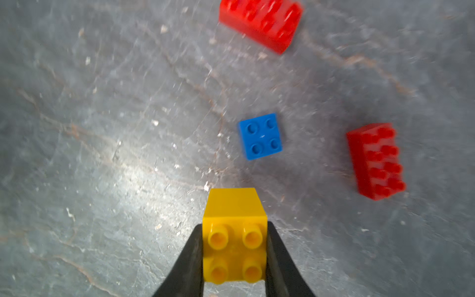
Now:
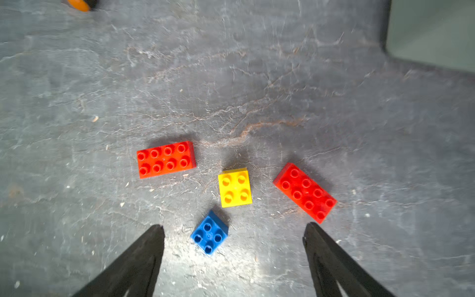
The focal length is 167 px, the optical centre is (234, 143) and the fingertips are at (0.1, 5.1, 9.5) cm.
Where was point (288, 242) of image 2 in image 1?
[322, 201]
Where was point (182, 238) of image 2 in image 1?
[216, 124]
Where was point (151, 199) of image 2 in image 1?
[205, 50]
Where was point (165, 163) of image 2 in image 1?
[255, 22]
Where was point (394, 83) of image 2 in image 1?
out of view
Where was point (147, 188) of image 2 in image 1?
[208, 35]
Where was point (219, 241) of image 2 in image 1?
[274, 149]
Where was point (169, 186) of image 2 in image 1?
[236, 53]
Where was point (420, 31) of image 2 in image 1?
out of view
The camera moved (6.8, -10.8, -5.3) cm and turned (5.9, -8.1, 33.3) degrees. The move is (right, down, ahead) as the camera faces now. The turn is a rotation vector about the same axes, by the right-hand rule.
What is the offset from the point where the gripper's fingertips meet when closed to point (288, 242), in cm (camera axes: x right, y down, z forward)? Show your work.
Match in image 1: (322, 201)
Lens distortion: small
With the camera's turn undone = (322, 201) rotated by (-5.9, 8.1, -33.3) degrees = (382, 153)
Parallax in x = 382 - 288 = 94 px
Pixels from centre = 382 - 234 = 148 px
Depth = (focal length * move right - pixels from centre * move ahead) / parallax = (167 * 6.8 - 148 * (-5.3)) / 94 = (1135.6 - (-784.4)) / 94 = 1920 / 94 = 20.4 cm
Right of the camera ~ 6.6 cm
Down from the camera ~ 11.3 cm
Offset = (right, down, depth) - fingertips = (6.6, 11.3, 20.4) - (0.1, 5.1, 9.5) = (6.5, 6.2, 10.9) cm
Is that point where the fingertips would close? no
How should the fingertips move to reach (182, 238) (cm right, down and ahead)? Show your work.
Match in image 1: (216, 124)
Lens distortion: small, but non-square pixels can throw off triangulation
Depth by eye ~ 21.0 cm
Right of the camera ~ -6.5 cm
Down from the camera ~ 11.2 cm
Offset = (right, down, depth) - fingertips = (-6.5, 11.2, 21.0) - (0.1, 5.1, 9.5) = (-6.6, 6.1, 11.5) cm
Is that point where the fingertips would close? no
